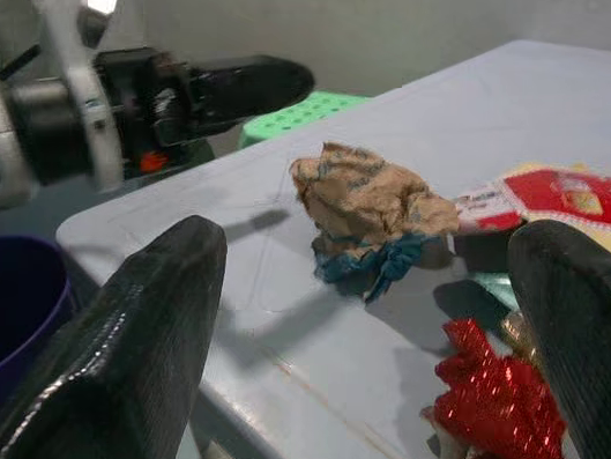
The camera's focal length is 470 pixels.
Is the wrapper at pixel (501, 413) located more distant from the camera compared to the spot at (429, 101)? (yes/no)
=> No.
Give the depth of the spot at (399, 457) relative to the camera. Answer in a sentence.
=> The camera is 18.4 cm from the spot at (399, 457).
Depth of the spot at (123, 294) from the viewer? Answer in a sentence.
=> The spot at (123, 294) sits about 6.8 cm away.
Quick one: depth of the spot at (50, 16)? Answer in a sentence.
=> It's roughly 19.3 cm from the lens.
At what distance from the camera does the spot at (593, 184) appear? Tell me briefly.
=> 27.7 cm.
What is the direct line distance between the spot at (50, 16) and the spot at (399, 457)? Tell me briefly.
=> Best guess: 22.6 cm.
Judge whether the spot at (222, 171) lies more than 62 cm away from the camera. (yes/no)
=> No.
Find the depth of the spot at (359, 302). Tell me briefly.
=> Estimated at 25.4 cm.
